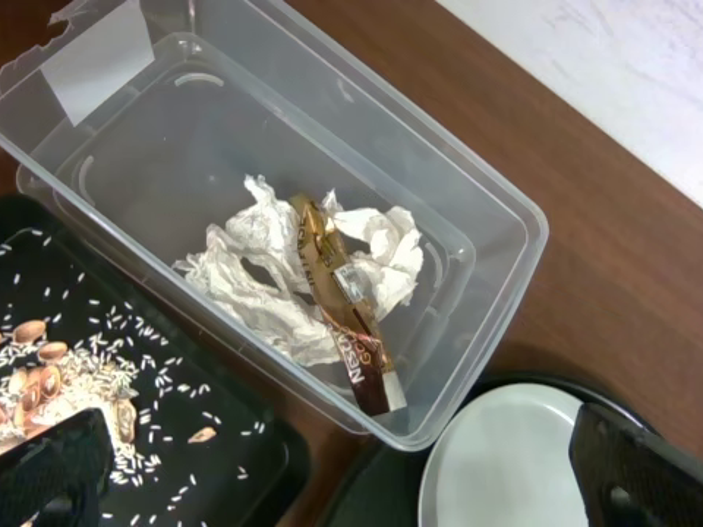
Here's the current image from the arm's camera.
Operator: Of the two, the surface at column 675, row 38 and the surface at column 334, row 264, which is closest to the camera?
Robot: The surface at column 334, row 264
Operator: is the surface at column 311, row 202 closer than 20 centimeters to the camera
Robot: No
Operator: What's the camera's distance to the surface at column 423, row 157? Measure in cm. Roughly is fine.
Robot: Approximately 35 centimeters
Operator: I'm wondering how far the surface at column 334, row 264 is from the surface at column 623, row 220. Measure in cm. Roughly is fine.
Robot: Approximately 32 centimeters
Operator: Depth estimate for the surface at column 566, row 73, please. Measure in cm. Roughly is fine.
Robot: Approximately 48 centimeters
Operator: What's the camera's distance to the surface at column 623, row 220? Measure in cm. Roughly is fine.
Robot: Approximately 48 centimeters
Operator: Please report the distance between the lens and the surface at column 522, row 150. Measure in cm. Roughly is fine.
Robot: Approximately 47 centimeters
